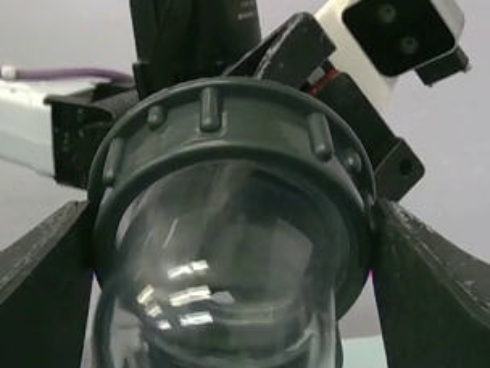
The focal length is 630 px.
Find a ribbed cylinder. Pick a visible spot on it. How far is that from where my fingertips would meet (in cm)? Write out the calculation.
Where the fingertips would meet: at (234, 214), depth ≈ 14.9 cm
Ribbed cylinder: at (232, 236), depth ≈ 12.8 cm
Ahead = object depth - fingertip depth = 12.8 - 14.9 = -2.1 cm
Right of the fingertips ≈ 0.0 cm
Down from the fingertips ≈ 0.2 cm
Total distance = sqrt(ahead^2 + right^2 + down^2) = sqrt((-2.1)^2 + 0.0^2 + 0.2^2) = 2.1 cm
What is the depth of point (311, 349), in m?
0.13
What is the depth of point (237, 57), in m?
0.36
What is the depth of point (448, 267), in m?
0.10
